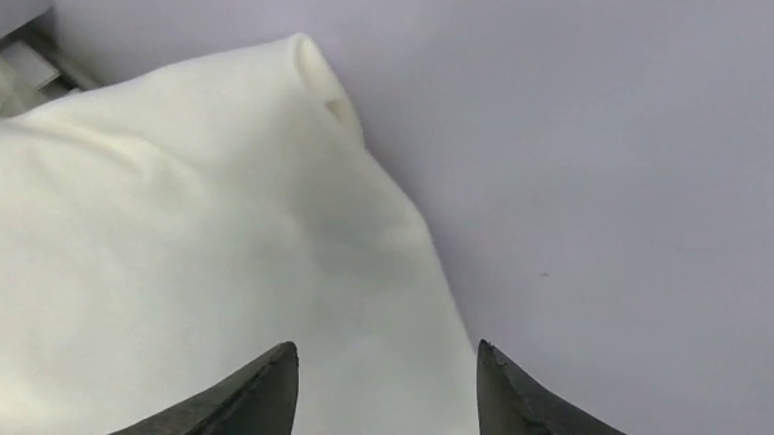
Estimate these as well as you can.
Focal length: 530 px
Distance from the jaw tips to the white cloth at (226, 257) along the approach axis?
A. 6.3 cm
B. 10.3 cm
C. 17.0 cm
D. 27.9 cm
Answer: A
